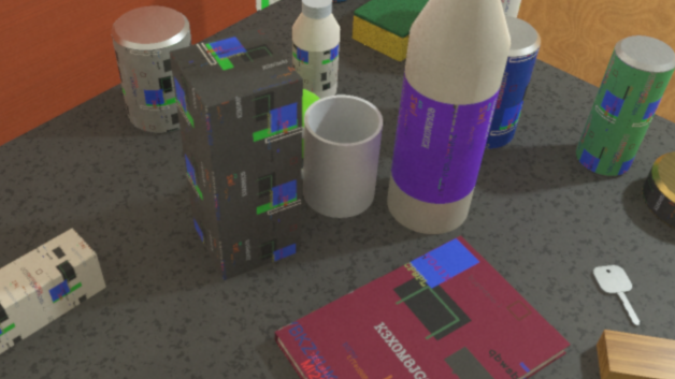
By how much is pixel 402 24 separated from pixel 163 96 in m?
0.293

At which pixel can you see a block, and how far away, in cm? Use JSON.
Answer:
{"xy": [656, 365], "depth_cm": 54.5}

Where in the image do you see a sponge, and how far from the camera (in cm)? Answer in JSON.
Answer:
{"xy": [391, 17], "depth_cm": 82.9}

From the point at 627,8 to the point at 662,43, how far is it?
43.3 cm

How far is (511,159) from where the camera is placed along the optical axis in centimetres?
72.6

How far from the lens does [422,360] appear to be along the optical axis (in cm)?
54.6

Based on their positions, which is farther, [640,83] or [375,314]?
[640,83]

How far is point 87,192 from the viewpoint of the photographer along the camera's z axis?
2.188ft

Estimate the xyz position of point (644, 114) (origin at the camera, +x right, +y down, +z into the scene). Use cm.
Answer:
(27.6, -6.8, 65.4)

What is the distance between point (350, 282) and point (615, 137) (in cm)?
28.6

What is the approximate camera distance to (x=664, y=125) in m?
0.775

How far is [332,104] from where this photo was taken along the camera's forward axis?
2.118 ft

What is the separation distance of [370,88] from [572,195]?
0.803ft

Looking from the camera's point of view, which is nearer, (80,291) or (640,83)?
(80,291)

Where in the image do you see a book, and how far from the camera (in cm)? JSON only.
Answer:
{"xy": [419, 346], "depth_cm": 55.4}

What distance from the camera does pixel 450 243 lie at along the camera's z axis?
24.72 inches

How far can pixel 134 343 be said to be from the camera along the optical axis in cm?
55.8

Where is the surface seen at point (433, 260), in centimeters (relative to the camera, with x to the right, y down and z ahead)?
(8.1, 6.0, 61.4)

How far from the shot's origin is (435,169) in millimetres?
594
